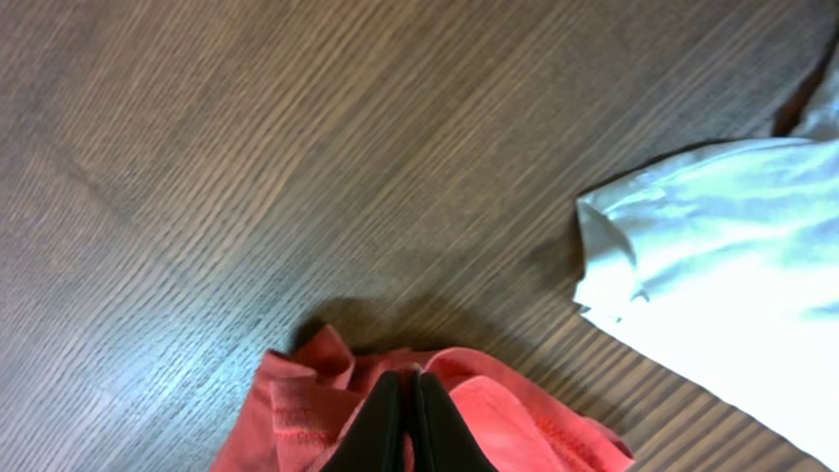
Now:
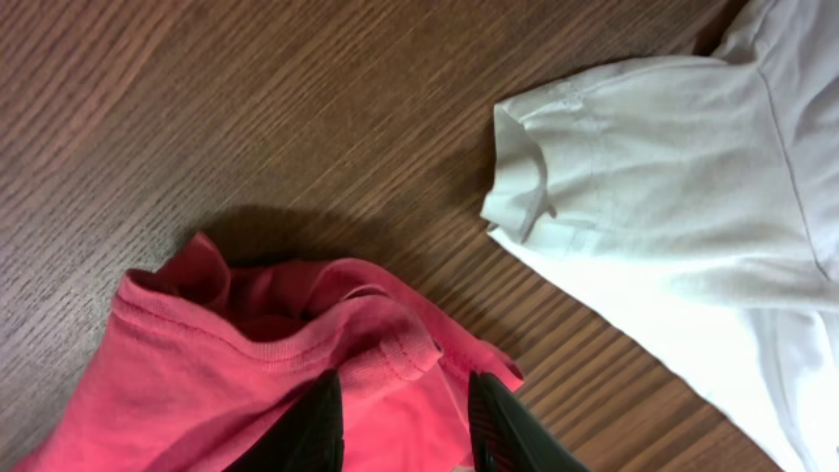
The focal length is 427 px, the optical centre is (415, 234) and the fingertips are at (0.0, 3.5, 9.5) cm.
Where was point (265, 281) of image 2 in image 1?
[381, 368]
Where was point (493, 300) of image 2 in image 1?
[593, 377]
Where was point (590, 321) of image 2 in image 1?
[697, 396]
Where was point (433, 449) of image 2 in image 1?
out of view
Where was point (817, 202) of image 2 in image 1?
out of view
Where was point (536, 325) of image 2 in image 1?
[641, 400]
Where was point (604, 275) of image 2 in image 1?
[705, 348]
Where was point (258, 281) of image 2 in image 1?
[375, 369]
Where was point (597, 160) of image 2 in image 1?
[684, 244]
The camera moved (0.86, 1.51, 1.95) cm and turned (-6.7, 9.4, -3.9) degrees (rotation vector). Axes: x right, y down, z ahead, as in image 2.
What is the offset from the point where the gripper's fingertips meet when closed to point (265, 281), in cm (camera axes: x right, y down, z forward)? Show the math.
Same point in image 1: (381, 368)
Lens distortion: small
Without the rotation = (381, 368) rotated by (6.7, -9.4, 3.9) degrees = (303, 313)
Parallax in x = 303 - 265 = 38 px
Pixels from centre = 303 - 415 = -112 px
Depth = (focal length · move right - pixels from centre · move ahead) / parallax = (427 · 0.86 - (-112) · 1.95) / 38 = (367.22 - (-218.4)) / 38 = 585.62 / 38 = 15.4 cm
Right of the camera = (x - centre x) · depth / focal length = (265 - 415) · 15.4 / 427 = -5.4 cm
Down from the camera = (y - centre y) · depth / focal length = (281 - 234) · 15.4 / 427 = 1.7 cm
From the fingertips = (right, down, depth) - fingertips = (-5.4, 1.7, 15.4) - (0.0, 3.5, 9.5) = (-5.4, -1.8, 5.9) cm
Would the fingertips close on that exact spot? no
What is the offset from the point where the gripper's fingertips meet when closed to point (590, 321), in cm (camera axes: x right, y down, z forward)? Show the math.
Same point in image 1: (697, 396)
Lens distortion: small, but the shift is too small to rely on once the turn is undone
Depth ≈ 17.1 cm
Right of the camera = (x - centre x) · depth / focal length = (590 - 415) · 17.1 / 427 = 7.0 cm
Down from the camera = (y - centre y) · depth / focal length = (321 - 234) · 17.1 / 427 = 3.5 cm
From the fingertips = (right, down, depth) - fingertips = (7.0, 3.5, 17.1) - (0.0, 3.5, 9.5) = (7.0, 0.0, 7.6) cm
Would the fingertips close on that exact spot? no
